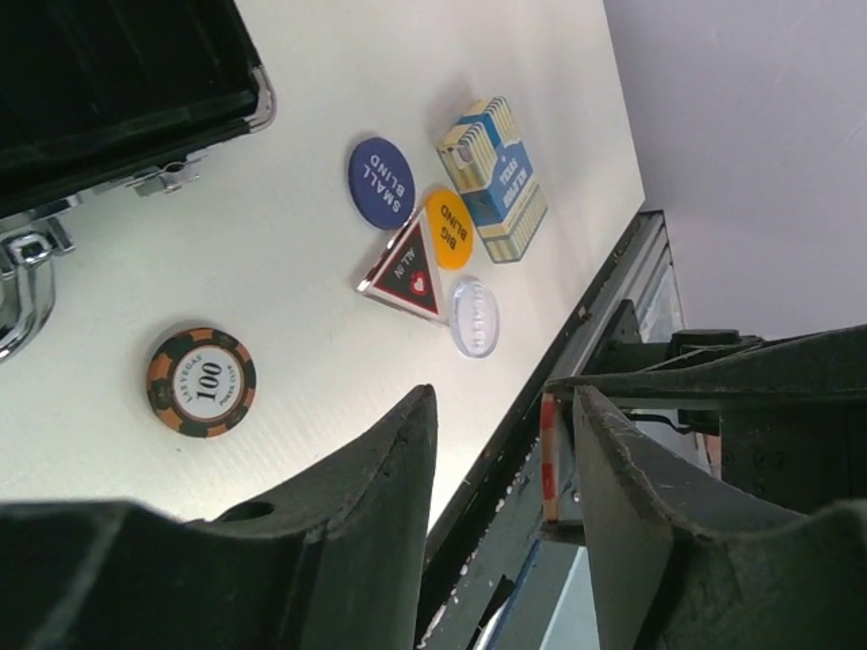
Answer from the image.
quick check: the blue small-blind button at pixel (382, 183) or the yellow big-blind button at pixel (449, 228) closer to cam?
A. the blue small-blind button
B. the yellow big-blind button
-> A. the blue small-blind button
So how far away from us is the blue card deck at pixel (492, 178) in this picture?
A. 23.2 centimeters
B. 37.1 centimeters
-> B. 37.1 centimeters
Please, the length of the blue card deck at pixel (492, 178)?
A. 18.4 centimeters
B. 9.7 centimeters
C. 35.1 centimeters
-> B. 9.7 centimeters
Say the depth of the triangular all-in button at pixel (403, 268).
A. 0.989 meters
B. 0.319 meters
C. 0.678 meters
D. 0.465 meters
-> B. 0.319 meters
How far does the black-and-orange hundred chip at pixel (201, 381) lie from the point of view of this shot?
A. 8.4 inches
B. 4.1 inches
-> A. 8.4 inches
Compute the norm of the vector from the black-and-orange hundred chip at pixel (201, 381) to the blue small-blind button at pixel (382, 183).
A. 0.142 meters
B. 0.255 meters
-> A. 0.142 meters
